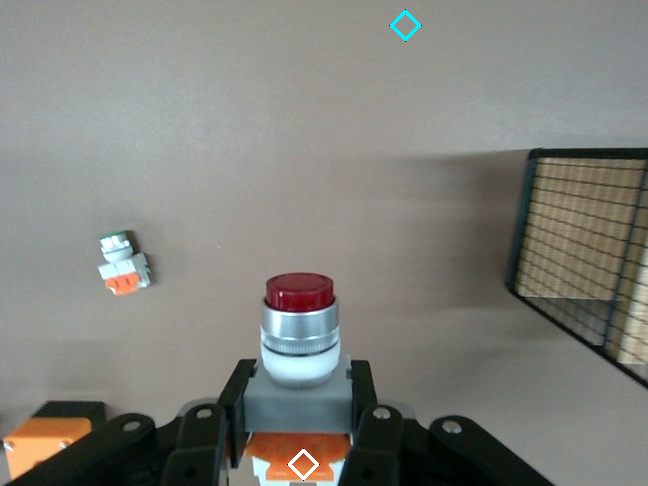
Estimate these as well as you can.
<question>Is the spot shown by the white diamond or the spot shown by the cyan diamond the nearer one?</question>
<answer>spot shown by the white diamond</answer>
